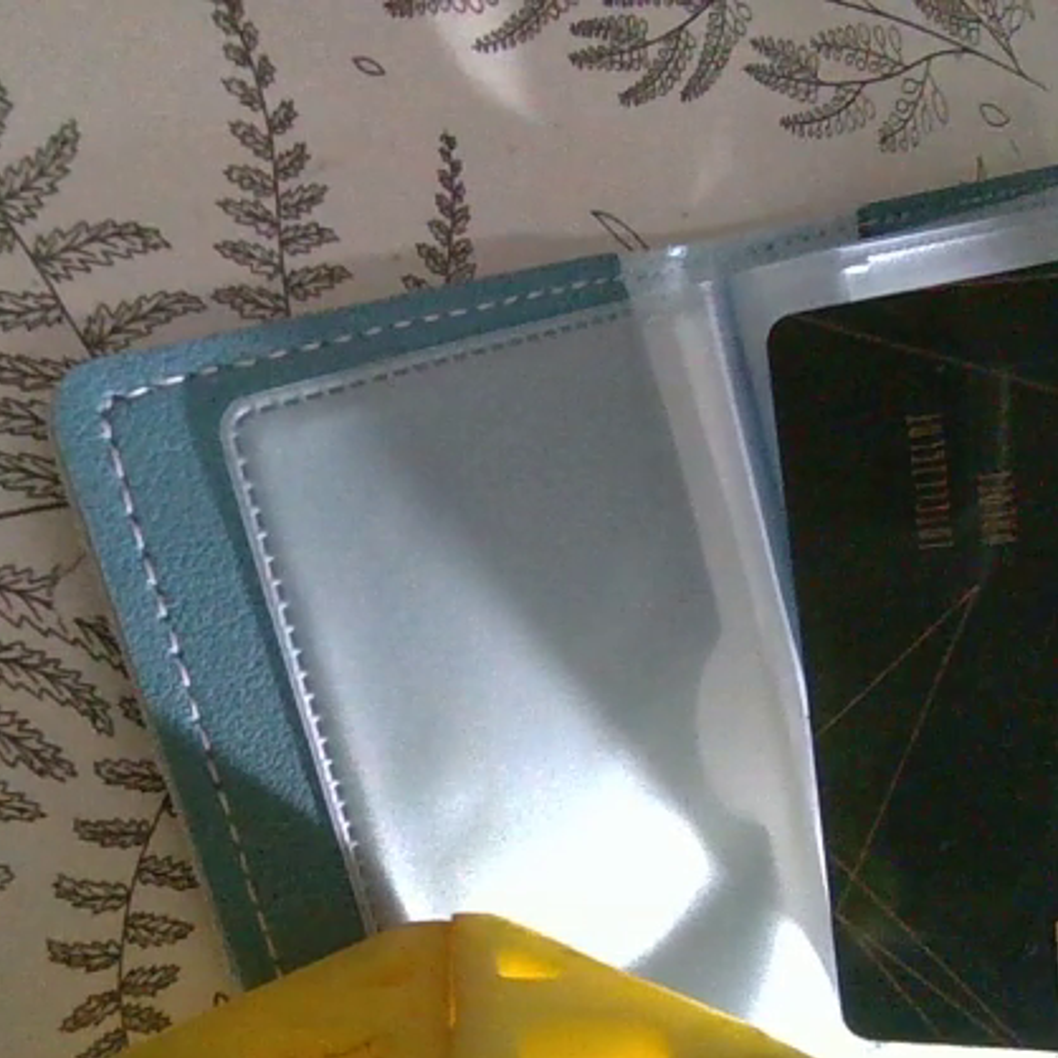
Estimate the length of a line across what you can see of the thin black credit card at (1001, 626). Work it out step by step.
Physical size: about 8.4 cm
Opposite edges: (1001, 274), (1001, 1046)
Size in pixels = 1046 - 274 = 772 px
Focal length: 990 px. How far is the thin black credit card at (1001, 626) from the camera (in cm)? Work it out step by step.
Distance from the camera = focal length * physical size / size in pixels = 990 * 8.4 / 772 = 10.8 cm
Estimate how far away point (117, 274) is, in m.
0.085
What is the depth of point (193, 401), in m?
0.083
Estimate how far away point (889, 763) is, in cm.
11.1
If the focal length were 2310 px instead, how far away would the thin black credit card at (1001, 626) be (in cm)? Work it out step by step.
Distance from the camera = focal length * physical size / size in pixels = 2310 * 8.4 / 772 = 25.1 cm
